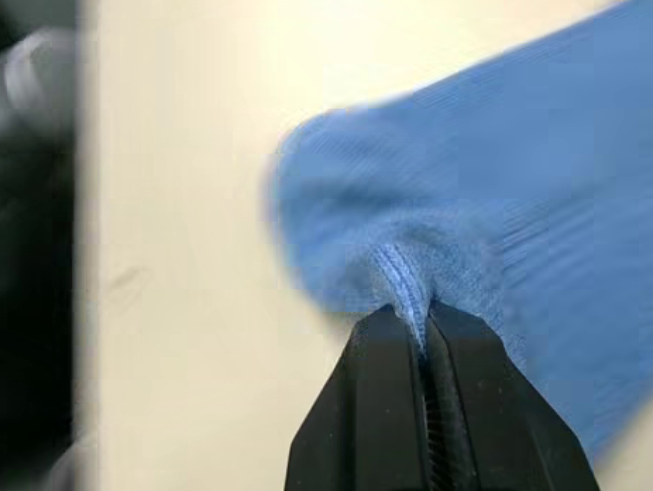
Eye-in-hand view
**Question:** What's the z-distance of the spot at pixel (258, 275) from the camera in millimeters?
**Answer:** 126 millimetres

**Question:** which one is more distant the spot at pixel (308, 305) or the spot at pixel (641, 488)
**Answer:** the spot at pixel (308, 305)

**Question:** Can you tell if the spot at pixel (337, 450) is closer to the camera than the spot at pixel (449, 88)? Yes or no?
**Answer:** yes

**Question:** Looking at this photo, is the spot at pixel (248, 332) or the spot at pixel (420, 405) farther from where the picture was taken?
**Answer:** the spot at pixel (248, 332)

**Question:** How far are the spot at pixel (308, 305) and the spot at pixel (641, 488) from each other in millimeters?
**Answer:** 73 millimetres

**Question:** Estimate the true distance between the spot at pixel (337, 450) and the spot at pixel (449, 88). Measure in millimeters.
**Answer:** 100 millimetres

